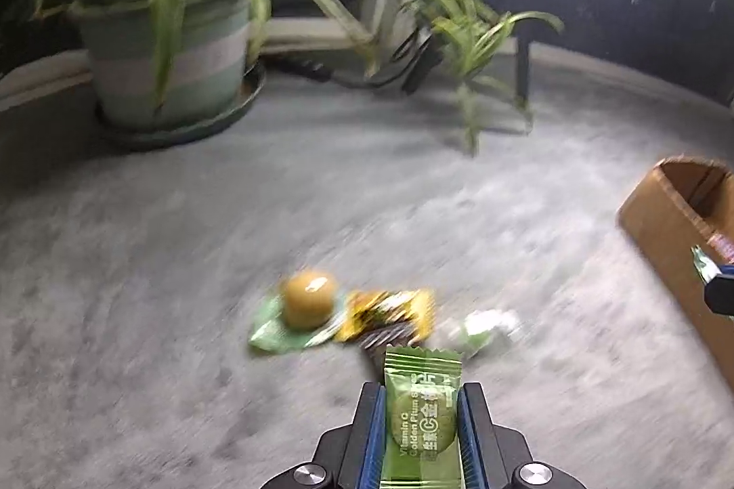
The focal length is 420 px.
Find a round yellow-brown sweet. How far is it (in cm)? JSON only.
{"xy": [307, 299], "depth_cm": 19.2}
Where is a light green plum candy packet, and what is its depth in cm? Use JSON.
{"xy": [420, 422], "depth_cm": 11.8}
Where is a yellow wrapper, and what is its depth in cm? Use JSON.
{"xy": [391, 313], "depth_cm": 20.9}
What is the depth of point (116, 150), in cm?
24.4
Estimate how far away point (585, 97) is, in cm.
48.5
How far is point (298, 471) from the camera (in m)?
0.08
